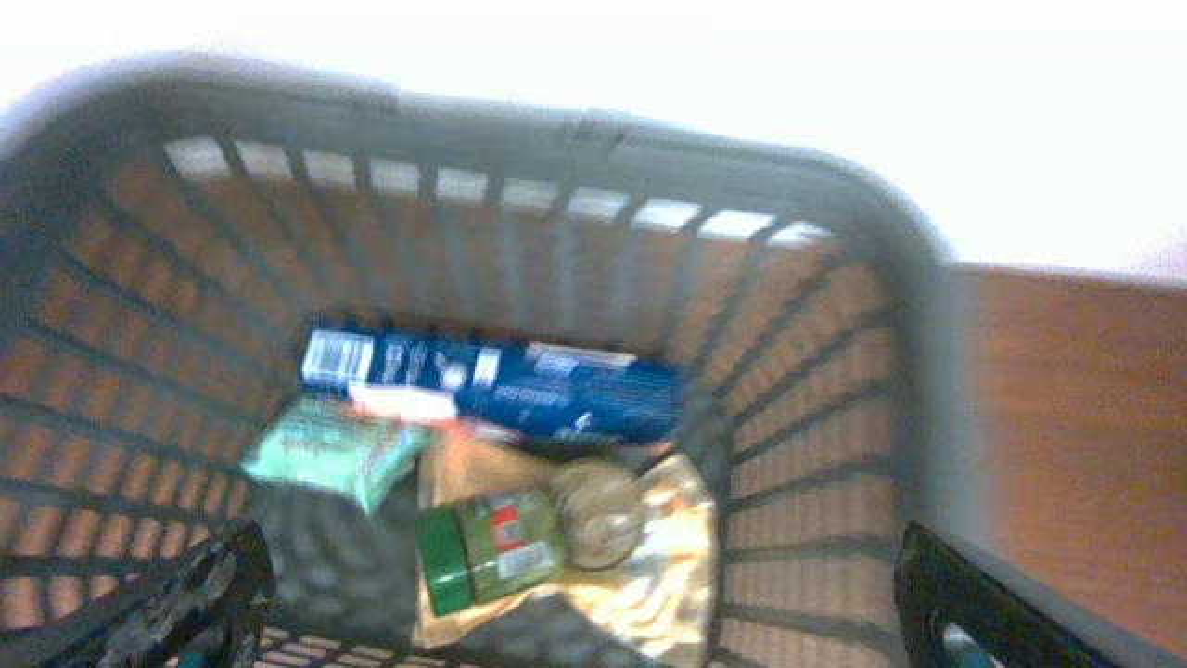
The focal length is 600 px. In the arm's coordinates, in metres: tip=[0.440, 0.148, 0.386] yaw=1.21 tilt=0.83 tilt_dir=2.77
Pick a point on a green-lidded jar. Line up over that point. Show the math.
Green-lidded jar: at (488, 537)
Where the gripper would land: (579, 578)
Offset right in the picture ≈ -0.059 m
Offset up in the picture ≈ 0.024 m
Picture right, in the arm's axes = (cos(yaw), sin(yaw)) = (cos(1.21), sin(1.21)) = (0.353, 0.936)
Picture up, in the arm's axes = (-sin(yaw), cos(yaw)) = (-0.936, 0.353)
Move = offset right · picture right + offset up · picture up = -0.059 · (0.353, 0.936) + 0.024 · (-0.936, 0.353) = (-0.043, -0.047) m
New position = tip + move = (0.440, 0.148) + (-0.043, -0.047) = (0.397, 0.101) m
Distance to move = √((-0.043)² + (-0.047)²) = 0.064 m
Already lined up (within 0.02 m)? 0.064 ≥ 0.02, so no
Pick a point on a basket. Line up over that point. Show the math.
Basket: at (245, 201)
Where the gripper would land: (579, 578)
Offset right in the picture ≈ -0.209 m
Offset up in the picture ≈ 0.210 m
Picture right, in the arm's axes = (cos(yaw), sin(yaw)) = (cos(1.21), sin(1.21)) = (0.353, 0.936)
Picture up, in the arm's axes = (-sin(yaw), cos(yaw)) = (-0.936, 0.353)
Move = offset right · picture right + offset up · picture up = -0.209 · (0.353, 0.936) + 0.210 · (-0.936, 0.353) = (-0.270, -0.121) m
New position = tip + move = (0.440, 0.148) + (-0.270, -0.121) = (0.170, 0.027) m
Distance to move = √((-0.270)² + (-0.121)²) = 0.296 m
Already lined up (within 0.02 m)? 0.296 ≥ 0.02, so no
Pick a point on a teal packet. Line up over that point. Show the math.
Teal packet: at (336, 451)
Where the gripper would land: (579, 578)
Offset right in the picture ≈ -0.174 m
Offset up in the picture ≈ 0.081 m
Picture right, in the arm's axes = (cos(yaw), sin(yaw)) = (cos(1.21), sin(1.21)) = (0.353, 0.936)
Picture up, in the arm's axes = (-sin(yaw), cos(yaw)) = (-0.936, 0.353)
Move = offset right · picture right + offset up · picture up = -0.174 · (0.353, 0.936) + 0.081 · (-0.936, 0.353) = (-0.137, -0.134) m
New position = tip + move = (0.440, 0.148) + (-0.137, -0.134) = (0.303, 0.014) m
Distance to move = √((-0.137)² + (-0.134)²) = 0.192 m
Already lined up (within 0.02 m)? 0.192 ≥ 0.02, so no
